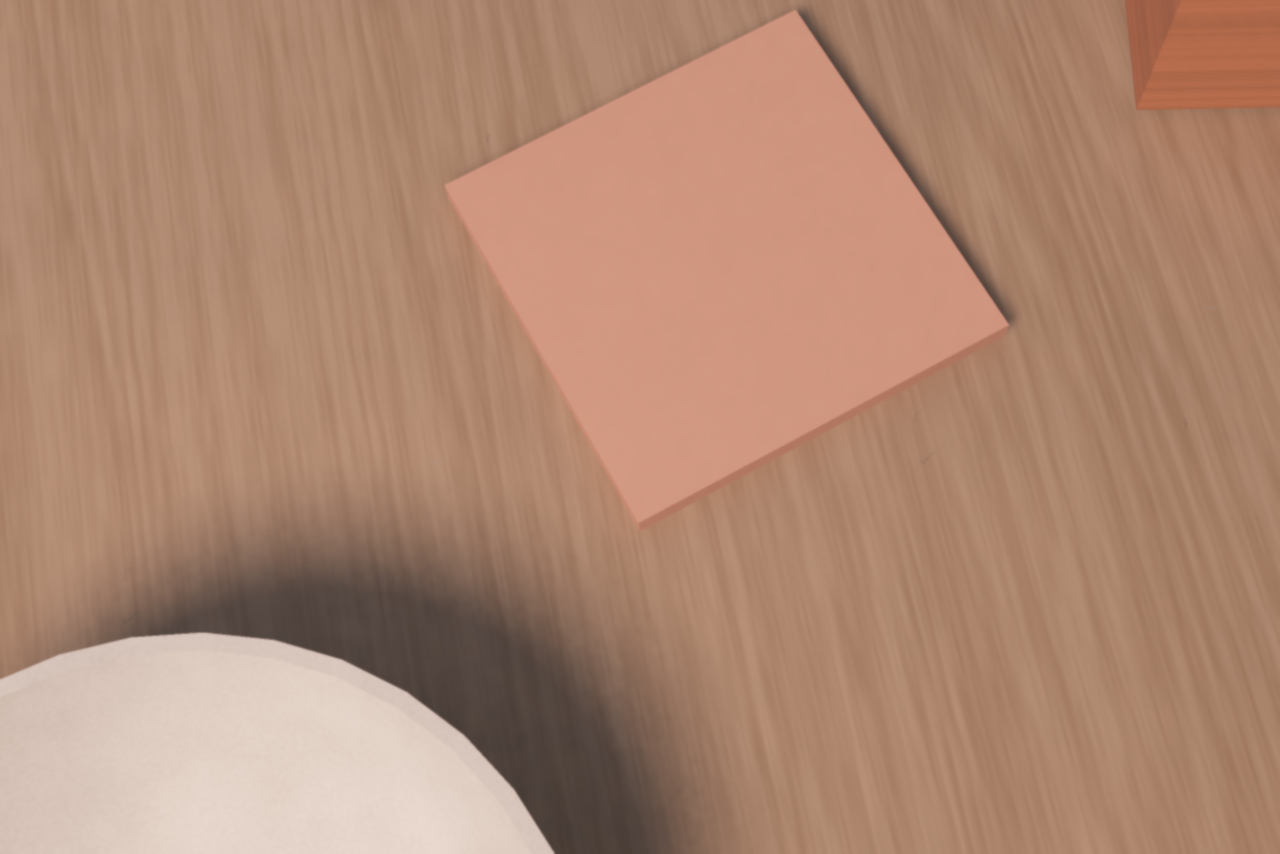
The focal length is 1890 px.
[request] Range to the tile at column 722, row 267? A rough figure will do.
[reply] Close to 38 cm.
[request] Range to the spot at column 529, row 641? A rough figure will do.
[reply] Close to 36 cm.
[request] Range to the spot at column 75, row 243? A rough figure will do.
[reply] Close to 40 cm.
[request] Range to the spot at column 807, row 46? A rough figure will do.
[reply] Close to 40 cm.
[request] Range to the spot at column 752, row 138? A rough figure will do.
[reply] Close to 39 cm.
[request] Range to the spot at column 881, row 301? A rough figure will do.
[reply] Close to 38 cm.
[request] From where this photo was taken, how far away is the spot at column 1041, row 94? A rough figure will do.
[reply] It's about 40 cm away.
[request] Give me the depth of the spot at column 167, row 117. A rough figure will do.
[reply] It's 41 cm away.
